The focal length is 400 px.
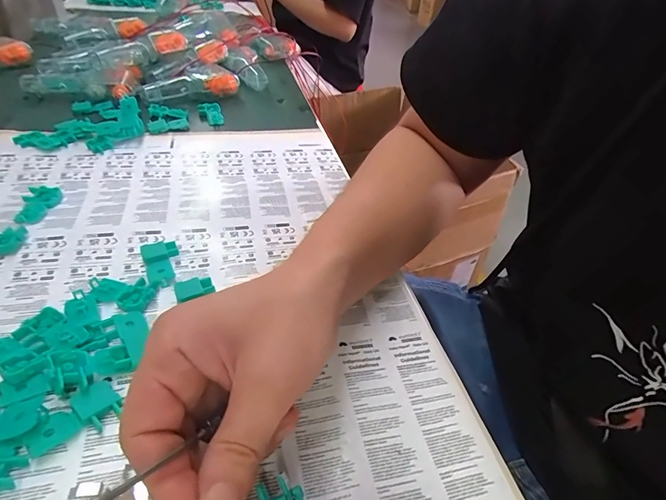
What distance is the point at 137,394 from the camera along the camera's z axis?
0.535 ft

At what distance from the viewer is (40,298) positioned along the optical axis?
10.58 inches

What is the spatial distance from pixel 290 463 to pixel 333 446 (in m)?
0.024

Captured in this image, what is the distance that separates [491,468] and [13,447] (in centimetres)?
24.0

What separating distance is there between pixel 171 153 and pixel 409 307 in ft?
0.961

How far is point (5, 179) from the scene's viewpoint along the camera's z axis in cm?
36.2

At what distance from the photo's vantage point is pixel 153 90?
498 millimetres

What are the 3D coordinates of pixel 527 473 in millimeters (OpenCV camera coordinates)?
(139, 160, 287)

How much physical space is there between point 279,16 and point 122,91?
0.903 m

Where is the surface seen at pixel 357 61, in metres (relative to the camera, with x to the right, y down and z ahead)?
(0.069, -0.544, 1.159)

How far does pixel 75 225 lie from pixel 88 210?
22 mm

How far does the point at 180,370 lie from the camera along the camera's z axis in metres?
0.166

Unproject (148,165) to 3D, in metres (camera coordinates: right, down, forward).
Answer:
(-0.183, -0.084, 0.398)

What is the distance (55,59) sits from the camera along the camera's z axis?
0.533 metres

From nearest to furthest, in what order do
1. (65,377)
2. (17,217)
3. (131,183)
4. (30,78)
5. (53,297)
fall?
(65,377), (53,297), (17,217), (131,183), (30,78)

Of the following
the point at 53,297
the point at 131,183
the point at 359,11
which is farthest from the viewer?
the point at 359,11

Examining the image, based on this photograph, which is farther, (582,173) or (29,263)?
(29,263)

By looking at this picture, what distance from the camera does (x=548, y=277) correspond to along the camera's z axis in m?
0.266

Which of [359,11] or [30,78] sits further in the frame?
[359,11]

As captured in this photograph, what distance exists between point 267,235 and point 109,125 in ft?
0.759

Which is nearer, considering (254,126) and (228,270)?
(228,270)

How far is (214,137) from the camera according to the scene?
458mm

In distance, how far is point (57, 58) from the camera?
53.5 centimetres
